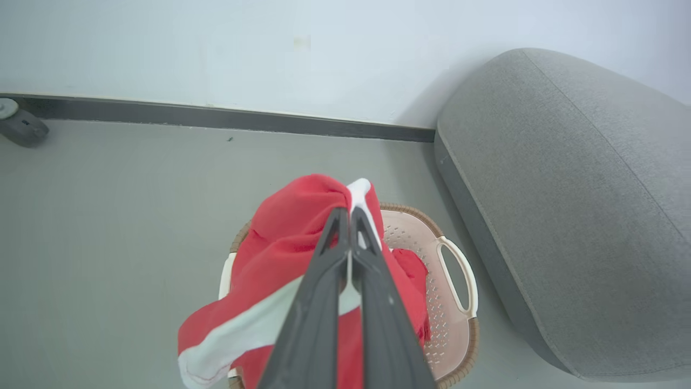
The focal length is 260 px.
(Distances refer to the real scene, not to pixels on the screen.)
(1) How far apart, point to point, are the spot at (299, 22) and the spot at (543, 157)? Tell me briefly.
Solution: They're about 17.3 inches apart.
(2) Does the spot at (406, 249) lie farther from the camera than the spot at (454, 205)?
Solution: No
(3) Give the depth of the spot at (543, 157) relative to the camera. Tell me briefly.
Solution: I'd say 15.6 inches.
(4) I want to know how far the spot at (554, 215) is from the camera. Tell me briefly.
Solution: The depth is 15.1 inches.
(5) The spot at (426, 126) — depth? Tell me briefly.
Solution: Roughly 27.5 inches.
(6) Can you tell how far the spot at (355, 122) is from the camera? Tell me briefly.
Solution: I'd say 25.1 inches.
